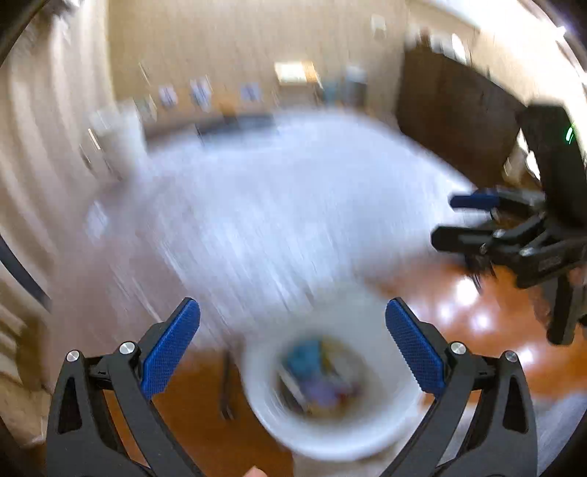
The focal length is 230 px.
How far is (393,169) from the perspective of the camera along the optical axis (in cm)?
34.7

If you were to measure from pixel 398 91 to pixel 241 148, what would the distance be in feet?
4.40

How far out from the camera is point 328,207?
0.27 metres

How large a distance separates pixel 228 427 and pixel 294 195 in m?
0.26

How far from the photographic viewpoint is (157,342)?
0.07 m

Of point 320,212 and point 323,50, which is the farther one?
point 323,50

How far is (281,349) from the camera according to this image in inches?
6.37

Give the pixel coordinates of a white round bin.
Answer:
(330, 436)

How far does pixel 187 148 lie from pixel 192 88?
1.19 meters

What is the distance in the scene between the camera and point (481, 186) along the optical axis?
1.03 metres

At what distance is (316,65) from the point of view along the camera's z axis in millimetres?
1088

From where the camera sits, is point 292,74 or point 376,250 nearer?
point 376,250

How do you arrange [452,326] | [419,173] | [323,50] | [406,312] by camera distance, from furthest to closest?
[323,50] > [419,173] > [452,326] > [406,312]

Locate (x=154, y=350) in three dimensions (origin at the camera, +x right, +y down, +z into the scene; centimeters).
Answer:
(-5.1, 4.1, 6.5)

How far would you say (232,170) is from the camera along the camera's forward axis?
12.96 inches

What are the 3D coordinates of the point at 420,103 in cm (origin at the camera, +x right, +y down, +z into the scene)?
(70.8, -74.6, 91.6)

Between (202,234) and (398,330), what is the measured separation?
0.21 m

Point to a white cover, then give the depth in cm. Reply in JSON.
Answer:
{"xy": [275, 205], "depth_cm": 27.2}

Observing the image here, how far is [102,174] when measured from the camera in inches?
11.85
